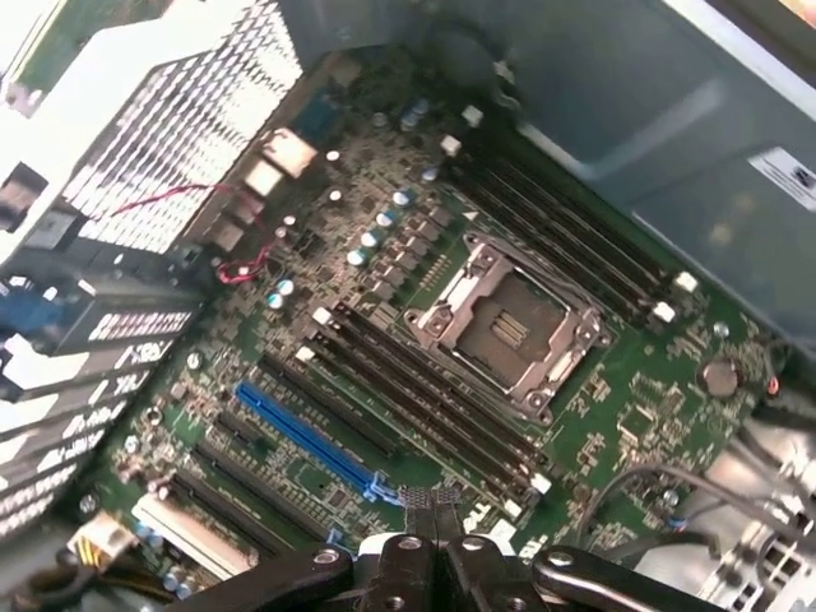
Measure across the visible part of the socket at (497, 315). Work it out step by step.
True size ≈ 8.4 cm
Endpoints: (452, 281), (572, 371)
Size in pixels = √((572 − 452)² + (371 − 281)²) = 150 px
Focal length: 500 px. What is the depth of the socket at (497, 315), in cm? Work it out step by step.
Distance from the camera = focal length × true size / size in pixels = 500 × 8.4 / 150 = 28.0 cm
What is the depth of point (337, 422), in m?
0.28
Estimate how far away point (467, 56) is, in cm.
24.9
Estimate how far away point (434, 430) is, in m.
0.28
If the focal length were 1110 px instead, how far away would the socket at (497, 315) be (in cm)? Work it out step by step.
Distance from the camera = focal length × true size / size in pixels = 1110 × 8.4 / 150 = 62.2 cm
